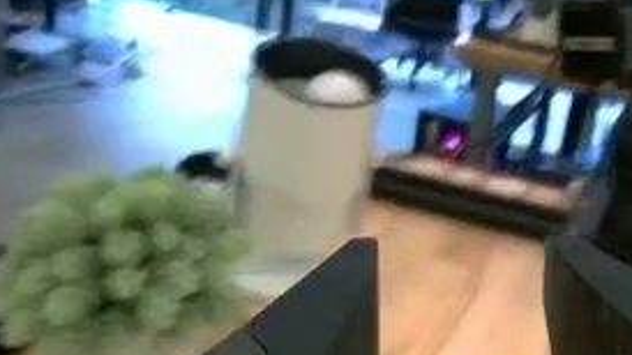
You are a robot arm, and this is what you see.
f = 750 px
- I'm wondering whether the spiky green plant ball is less wide than 7 centimeters.
= No
